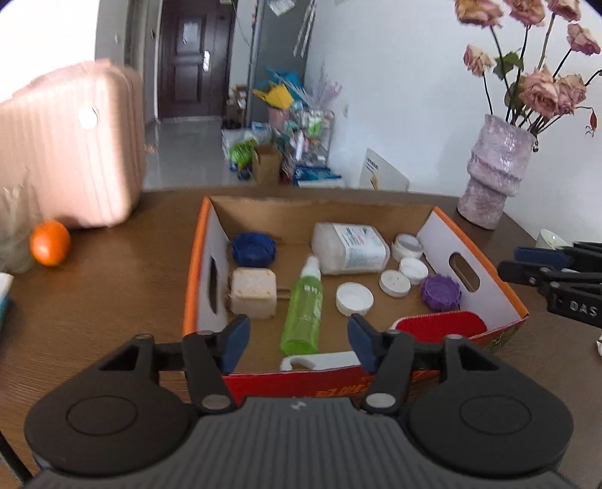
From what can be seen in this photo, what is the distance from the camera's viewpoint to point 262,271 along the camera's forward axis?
0.282m

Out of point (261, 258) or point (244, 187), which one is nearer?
point (261, 258)

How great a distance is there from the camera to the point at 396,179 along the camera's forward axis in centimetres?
119.2

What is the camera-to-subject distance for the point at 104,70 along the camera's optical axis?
0.230 m

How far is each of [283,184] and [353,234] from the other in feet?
6.105

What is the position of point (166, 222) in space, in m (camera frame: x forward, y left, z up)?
(0.384, 0.198, 0.043)

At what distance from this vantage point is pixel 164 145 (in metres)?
2.866

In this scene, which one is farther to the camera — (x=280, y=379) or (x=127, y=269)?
(x=127, y=269)

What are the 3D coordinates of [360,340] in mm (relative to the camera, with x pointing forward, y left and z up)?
(113, -26, -38)

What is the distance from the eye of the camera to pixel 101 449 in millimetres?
35

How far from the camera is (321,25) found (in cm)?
187.4

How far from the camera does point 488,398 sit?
0.051 metres

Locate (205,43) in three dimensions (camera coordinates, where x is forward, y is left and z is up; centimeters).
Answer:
(319.5, 141.4, 311.9)

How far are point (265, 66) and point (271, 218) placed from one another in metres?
2.651

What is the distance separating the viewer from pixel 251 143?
2.325m

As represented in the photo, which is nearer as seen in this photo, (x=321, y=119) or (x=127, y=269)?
(x=127, y=269)

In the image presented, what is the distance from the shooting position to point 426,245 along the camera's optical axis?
0.394 m

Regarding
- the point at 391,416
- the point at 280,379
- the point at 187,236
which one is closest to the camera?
the point at 391,416

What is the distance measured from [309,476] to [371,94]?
163.7 centimetres

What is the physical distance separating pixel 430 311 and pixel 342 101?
1765mm

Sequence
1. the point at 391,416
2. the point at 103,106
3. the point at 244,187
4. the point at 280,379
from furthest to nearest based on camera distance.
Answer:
the point at 244,187 > the point at 103,106 > the point at 280,379 > the point at 391,416

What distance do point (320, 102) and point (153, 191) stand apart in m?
1.995

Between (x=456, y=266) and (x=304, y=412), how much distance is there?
35.3cm
